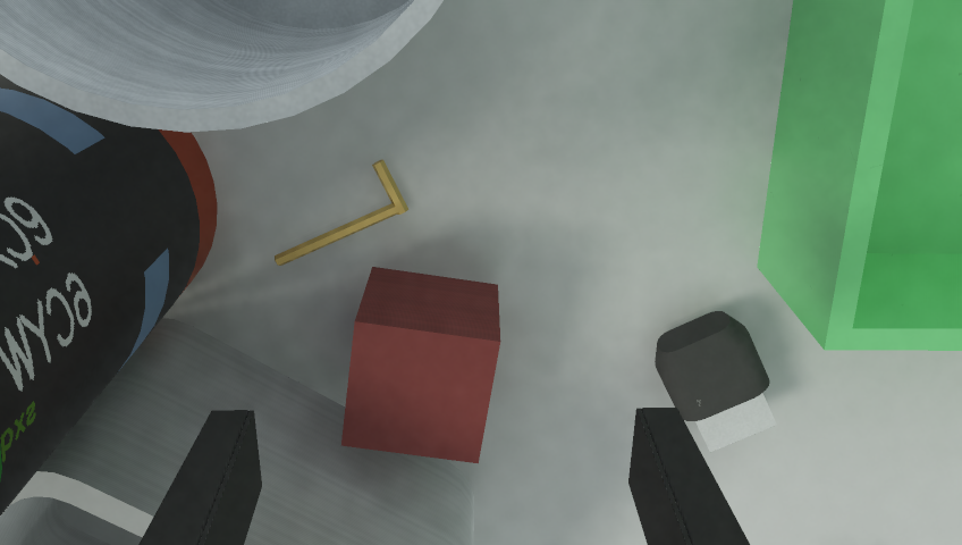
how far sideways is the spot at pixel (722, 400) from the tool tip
Estimate: 7.2 cm right.
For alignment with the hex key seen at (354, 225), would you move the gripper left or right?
Hmm, left.
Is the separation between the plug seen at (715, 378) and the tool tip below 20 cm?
Yes.
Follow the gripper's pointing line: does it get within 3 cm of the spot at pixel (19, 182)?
No.
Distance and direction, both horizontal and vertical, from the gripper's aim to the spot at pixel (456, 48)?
0.3 cm right and 5.4 cm up in the tool frame.
